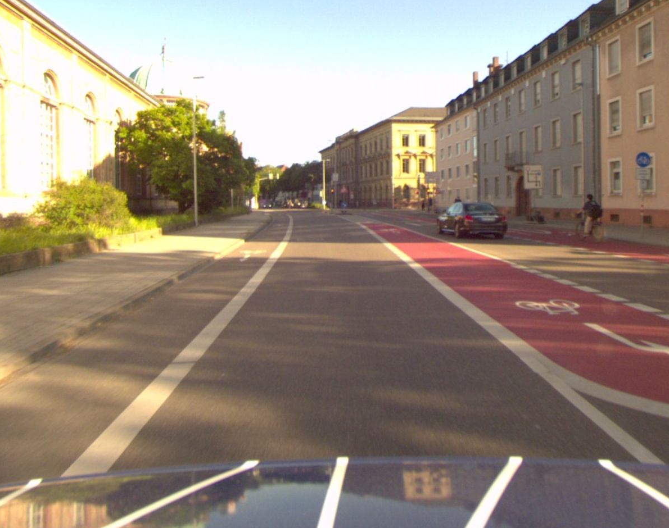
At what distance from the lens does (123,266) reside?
12.7m

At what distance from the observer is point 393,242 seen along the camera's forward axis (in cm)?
1900

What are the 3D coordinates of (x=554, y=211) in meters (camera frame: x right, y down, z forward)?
(15.62, -3.84, 35.71)

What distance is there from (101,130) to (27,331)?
88.1 feet

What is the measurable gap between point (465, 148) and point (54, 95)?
42.2m

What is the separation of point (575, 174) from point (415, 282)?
2729cm

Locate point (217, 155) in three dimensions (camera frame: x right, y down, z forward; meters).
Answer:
(-7.86, -7.41, 34.17)

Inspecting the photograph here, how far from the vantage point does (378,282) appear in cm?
1028

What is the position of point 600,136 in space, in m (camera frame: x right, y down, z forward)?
(15.86, -7.62, 29.49)

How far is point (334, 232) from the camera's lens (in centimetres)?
2509

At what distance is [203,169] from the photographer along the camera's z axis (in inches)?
1258

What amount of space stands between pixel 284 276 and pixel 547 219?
28.9 metres

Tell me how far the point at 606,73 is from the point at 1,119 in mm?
30748

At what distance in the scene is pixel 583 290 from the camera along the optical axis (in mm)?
8671

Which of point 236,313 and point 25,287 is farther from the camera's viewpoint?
point 25,287

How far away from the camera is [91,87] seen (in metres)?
28.4

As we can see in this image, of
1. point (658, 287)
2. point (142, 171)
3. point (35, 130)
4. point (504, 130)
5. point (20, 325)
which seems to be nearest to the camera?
point (20, 325)

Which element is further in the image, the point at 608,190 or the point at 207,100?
the point at 207,100

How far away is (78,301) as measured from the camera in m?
8.52

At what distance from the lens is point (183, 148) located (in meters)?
32.7

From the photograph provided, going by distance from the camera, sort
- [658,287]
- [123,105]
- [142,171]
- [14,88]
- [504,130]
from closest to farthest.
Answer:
[658,287], [14,88], [123,105], [142,171], [504,130]

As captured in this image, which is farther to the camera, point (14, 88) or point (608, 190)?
point (608, 190)

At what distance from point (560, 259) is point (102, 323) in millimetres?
10922
